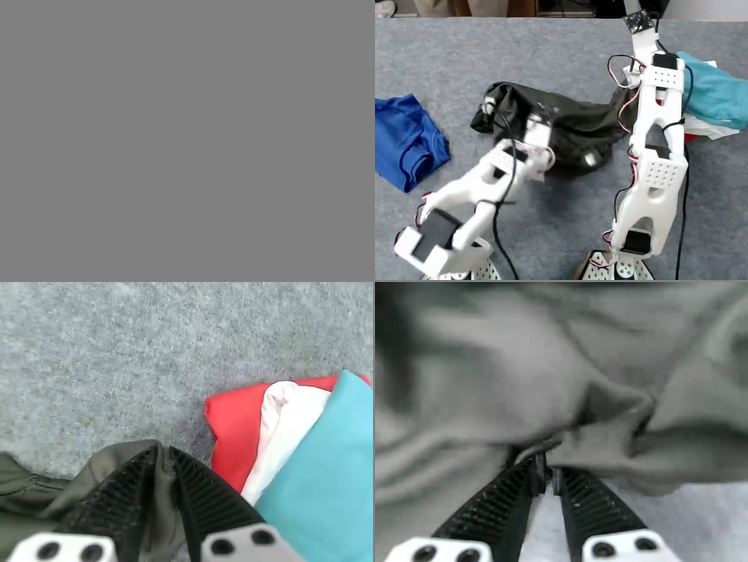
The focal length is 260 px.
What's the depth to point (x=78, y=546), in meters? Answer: ~0.072 m.
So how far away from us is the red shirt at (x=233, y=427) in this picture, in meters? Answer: ~0.151 m.
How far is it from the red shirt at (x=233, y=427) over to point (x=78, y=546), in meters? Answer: ~0.102 m.
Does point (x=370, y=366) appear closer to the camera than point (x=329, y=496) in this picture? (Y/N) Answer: N.
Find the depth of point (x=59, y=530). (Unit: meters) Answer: ~0.079 m.
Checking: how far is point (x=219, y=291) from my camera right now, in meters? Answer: ~0.180 m.
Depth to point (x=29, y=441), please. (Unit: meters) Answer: ~0.159 m.
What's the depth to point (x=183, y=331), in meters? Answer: ~0.177 m.
